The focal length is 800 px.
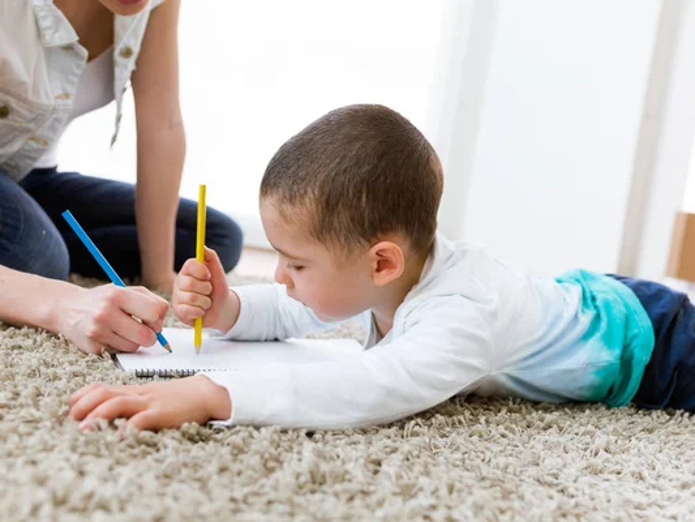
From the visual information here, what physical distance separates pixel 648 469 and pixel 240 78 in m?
1.91

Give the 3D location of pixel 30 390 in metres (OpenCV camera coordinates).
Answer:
(-0.29, 0.12, 0.72)

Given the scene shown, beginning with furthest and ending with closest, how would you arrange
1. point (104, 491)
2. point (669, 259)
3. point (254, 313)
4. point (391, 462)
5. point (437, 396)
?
1. point (669, 259)
2. point (254, 313)
3. point (437, 396)
4. point (391, 462)
5. point (104, 491)

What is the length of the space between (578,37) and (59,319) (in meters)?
1.74

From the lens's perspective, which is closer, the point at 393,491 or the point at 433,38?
the point at 393,491

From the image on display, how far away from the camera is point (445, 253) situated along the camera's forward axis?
904 mm

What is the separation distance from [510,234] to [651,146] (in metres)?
0.46

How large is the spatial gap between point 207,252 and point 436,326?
297 millimetres

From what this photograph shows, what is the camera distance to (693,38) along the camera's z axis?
7.21 ft

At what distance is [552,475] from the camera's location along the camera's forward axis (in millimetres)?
716

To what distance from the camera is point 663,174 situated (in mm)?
2265

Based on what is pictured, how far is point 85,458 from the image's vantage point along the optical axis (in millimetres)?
577

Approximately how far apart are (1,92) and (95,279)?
1.43 feet

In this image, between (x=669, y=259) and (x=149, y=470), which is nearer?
(x=149, y=470)

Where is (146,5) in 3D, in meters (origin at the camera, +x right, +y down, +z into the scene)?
(-0.30, -0.38, 1.19)

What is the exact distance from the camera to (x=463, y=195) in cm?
240

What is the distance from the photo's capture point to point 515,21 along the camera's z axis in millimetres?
2248

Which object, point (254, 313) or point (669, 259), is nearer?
point (254, 313)

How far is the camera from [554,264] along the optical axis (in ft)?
7.49

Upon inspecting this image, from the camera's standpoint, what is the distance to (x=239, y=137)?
246 centimetres

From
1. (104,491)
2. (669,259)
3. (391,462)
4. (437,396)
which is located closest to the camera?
(104,491)

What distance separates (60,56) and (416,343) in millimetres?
761

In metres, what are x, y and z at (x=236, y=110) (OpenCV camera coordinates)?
(-0.34, -0.46, 2.44)
